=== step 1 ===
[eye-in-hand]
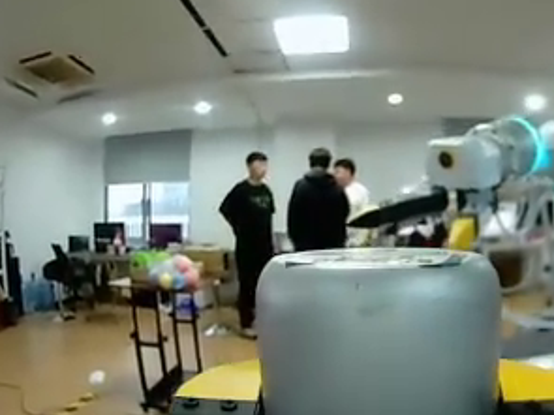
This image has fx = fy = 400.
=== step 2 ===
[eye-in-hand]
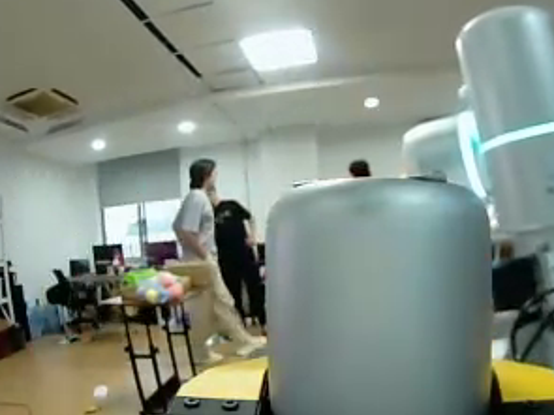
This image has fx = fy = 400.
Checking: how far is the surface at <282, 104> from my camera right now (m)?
4.46 metres
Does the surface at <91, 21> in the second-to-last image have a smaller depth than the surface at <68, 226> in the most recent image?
yes
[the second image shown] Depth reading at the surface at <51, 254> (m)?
4.99 metres
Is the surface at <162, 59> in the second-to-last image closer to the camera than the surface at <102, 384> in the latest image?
no
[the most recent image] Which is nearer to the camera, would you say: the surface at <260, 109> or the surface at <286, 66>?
the surface at <286, 66>
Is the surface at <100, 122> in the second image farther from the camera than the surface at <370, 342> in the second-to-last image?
yes
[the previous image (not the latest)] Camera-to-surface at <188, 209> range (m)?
5.11 metres
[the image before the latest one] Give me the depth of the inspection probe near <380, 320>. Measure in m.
0.07 metres
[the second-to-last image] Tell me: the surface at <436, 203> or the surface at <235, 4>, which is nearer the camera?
the surface at <436, 203>
